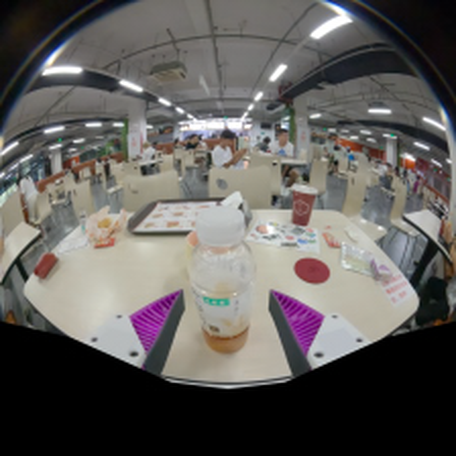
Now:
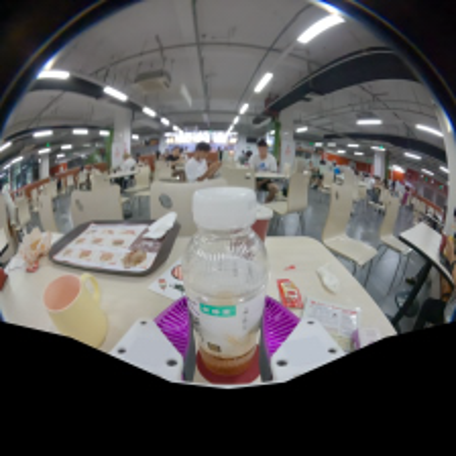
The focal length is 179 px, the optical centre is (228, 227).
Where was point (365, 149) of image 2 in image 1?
[377, 136]
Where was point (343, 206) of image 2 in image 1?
[358, 191]
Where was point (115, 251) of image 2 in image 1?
[201, 220]
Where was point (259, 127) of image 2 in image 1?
[273, 113]
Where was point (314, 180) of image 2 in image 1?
[330, 166]
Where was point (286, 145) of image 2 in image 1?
[301, 131]
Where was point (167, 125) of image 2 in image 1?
[182, 113]
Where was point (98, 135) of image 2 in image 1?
[112, 127]
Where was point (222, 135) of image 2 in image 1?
[237, 121]
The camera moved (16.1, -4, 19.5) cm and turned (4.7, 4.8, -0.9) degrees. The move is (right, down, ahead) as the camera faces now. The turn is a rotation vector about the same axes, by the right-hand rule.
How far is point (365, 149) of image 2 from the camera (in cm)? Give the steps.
Same point in image 1: (377, 136)
Lens distortion: too large to triangulate
Estimated depth ~ 540.2 cm
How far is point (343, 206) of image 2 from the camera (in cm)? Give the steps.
Same point in image 1: (358, 191)
Lens distortion: too large to triangulate
Estimated depth ~ 121.4 cm
